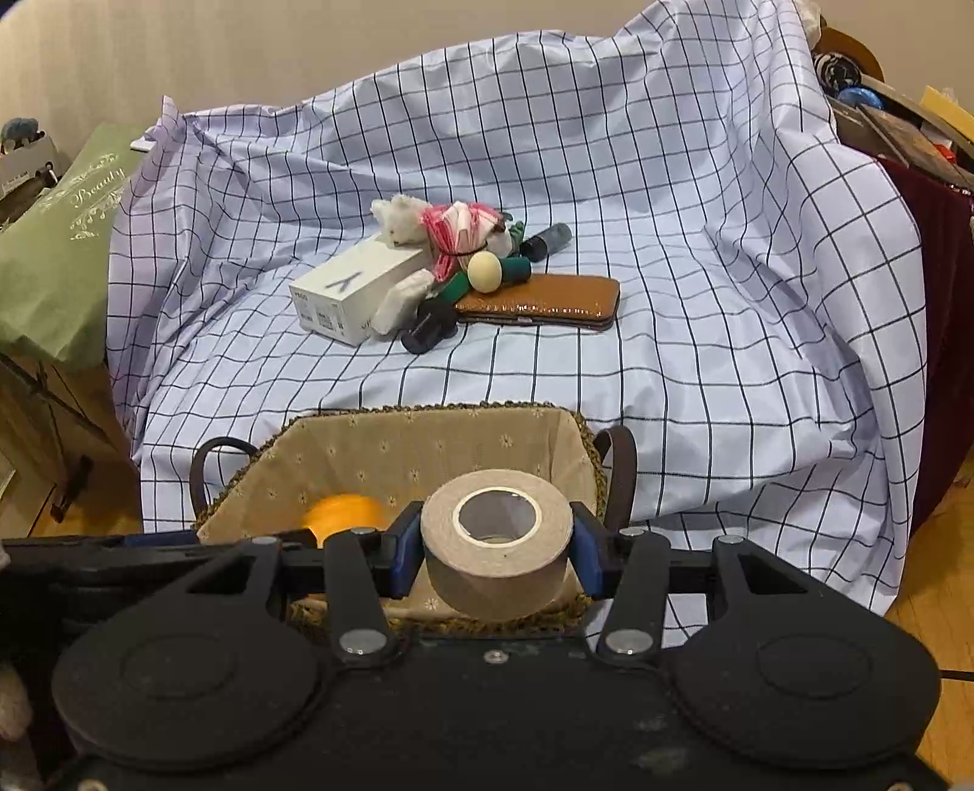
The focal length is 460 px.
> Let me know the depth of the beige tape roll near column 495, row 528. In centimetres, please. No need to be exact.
~13 centimetres
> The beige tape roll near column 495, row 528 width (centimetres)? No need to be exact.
~4 centimetres
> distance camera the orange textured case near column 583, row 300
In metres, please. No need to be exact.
~0.40 metres
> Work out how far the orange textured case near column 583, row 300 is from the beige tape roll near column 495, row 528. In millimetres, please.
~309 millimetres
